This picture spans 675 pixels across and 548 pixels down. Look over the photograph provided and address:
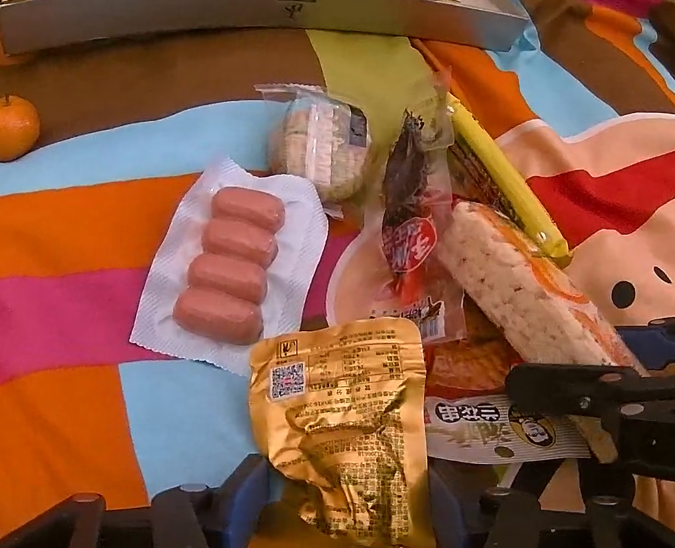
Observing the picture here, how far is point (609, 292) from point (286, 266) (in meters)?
0.165

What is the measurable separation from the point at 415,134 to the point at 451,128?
20 mm

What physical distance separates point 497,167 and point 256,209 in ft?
0.357

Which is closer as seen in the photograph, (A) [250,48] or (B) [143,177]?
(B) [143,177]

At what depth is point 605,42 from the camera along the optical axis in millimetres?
339

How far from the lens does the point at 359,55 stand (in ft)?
0.917

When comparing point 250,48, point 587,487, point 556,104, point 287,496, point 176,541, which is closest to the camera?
point 176,541

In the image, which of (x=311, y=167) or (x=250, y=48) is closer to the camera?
(x=311, y=167)

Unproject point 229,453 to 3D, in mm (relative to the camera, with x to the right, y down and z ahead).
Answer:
(-37, 60, 155)

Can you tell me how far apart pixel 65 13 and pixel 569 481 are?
1.050 feet

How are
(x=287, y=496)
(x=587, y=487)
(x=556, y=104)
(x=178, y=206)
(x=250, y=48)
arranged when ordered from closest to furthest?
(x=287, y=496) < (x=587, y=487) < (x=178, y=206) < (x=250, y=48) < (x=556, y=104)

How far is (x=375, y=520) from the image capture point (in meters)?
0.127

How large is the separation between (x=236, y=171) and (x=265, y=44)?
10.1 cm

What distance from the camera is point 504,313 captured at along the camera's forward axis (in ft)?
0.613

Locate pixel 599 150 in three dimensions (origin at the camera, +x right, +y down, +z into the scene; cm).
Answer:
(17.8, -9.1, 29.9)

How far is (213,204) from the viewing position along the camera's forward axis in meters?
0.195

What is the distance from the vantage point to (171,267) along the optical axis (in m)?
0.187

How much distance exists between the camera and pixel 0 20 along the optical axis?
18.3cm

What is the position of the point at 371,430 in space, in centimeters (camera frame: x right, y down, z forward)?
(1.0, 4.7, 14.2)

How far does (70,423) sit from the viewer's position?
0.143 m

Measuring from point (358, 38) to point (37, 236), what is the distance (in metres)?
0.219

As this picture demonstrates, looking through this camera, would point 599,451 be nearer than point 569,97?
Yes

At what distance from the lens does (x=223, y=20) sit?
0.815 feet
